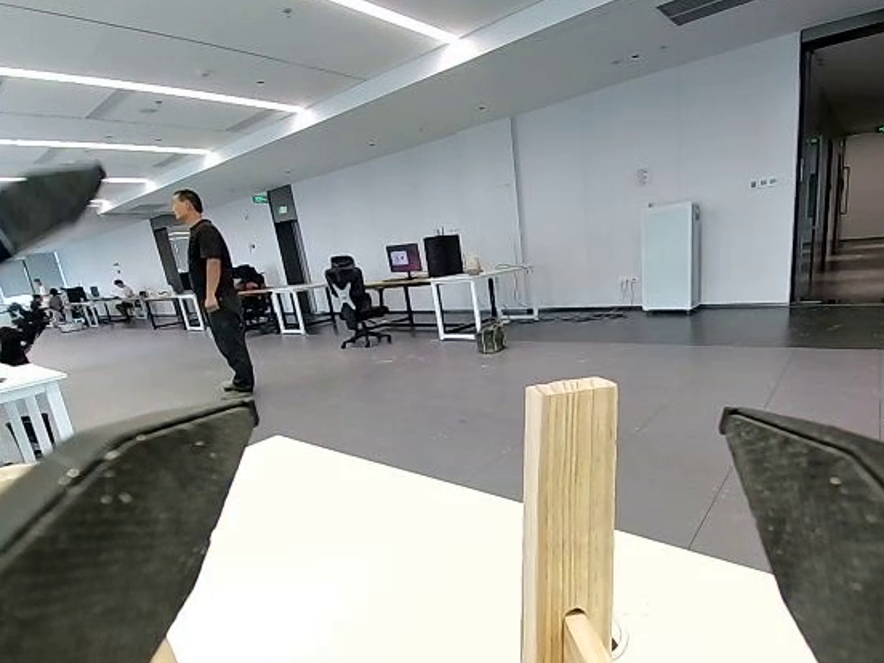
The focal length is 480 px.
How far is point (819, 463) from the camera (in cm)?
7.0
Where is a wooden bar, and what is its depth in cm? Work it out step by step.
Position in the image: (570, 413)
Edge pixels: (524, 555), (612, 557)
Apparent size = sqrt((612 - 524)**2 + (557 - 555)**2) = 88 px
True size ~ 2.4 cm
Distance from the camera = focal length * true size / apparent size = 480 * 2.4 / 88 = 13.1 cm
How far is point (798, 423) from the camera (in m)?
0.078
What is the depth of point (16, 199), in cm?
21.5
